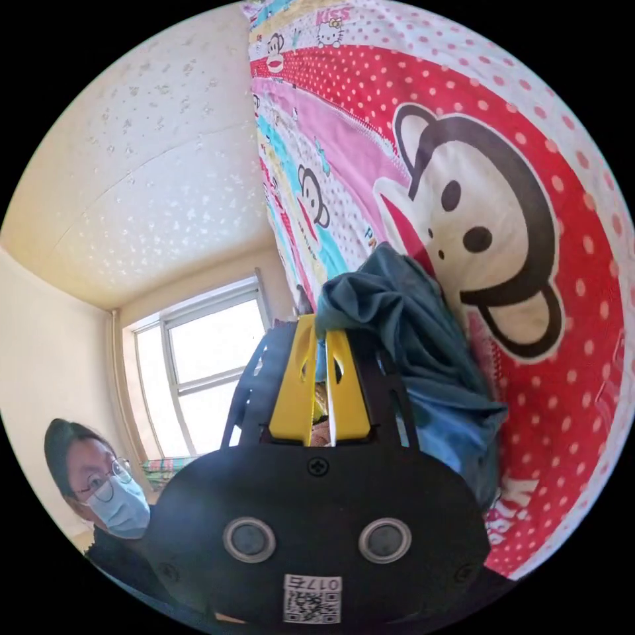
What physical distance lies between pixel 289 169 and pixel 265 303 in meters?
1.250

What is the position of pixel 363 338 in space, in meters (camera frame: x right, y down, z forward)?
(0.025, 0.007, 0.098)

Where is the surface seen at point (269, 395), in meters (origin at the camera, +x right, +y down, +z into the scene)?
(-0.019, 0.029, 0.072)

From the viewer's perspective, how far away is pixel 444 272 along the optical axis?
0.377 ft

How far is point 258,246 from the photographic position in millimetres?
1580

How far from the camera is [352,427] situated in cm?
6.1

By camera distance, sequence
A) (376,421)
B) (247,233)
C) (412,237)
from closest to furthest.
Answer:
(376,421)
(412,237)
(247,233)

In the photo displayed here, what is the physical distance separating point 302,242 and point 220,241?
1234mm

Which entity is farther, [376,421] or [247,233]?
[247,233]

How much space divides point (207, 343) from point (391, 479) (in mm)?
1945

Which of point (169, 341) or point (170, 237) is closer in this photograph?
point (170, 237)

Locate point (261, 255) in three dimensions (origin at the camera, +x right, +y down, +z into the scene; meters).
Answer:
(-0.521, -0.651, 1.628)

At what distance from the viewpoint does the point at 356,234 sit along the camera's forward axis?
0.748 feet

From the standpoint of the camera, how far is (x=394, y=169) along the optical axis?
0.115 metres

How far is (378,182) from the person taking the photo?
14.4 centimetres

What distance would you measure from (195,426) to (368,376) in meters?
2.044

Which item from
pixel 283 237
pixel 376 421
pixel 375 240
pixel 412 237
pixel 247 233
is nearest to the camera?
pixel 376 421

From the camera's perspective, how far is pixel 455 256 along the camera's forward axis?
0.100 m

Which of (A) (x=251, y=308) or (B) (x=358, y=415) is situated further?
(A) (x=251, y=308)

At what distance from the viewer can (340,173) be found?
0.198 metres

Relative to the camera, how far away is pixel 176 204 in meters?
0.824

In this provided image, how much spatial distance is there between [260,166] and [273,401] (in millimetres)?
1280

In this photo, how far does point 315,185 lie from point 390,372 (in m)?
0.338
